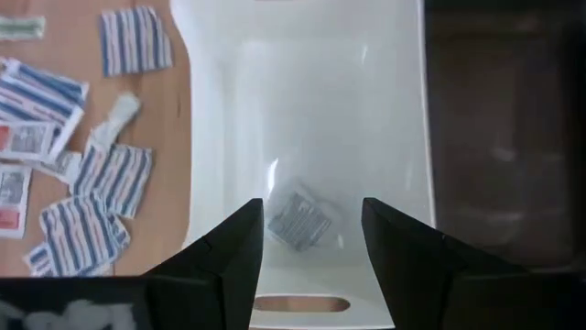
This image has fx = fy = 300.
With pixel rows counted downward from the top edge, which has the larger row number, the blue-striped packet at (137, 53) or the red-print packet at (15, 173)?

the red-print packet

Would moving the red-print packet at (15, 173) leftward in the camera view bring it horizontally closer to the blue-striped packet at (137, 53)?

no

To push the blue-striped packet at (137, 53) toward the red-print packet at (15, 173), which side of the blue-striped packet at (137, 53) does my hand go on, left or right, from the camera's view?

right

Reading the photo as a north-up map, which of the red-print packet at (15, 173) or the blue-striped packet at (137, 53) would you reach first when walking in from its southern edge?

the red-print packet

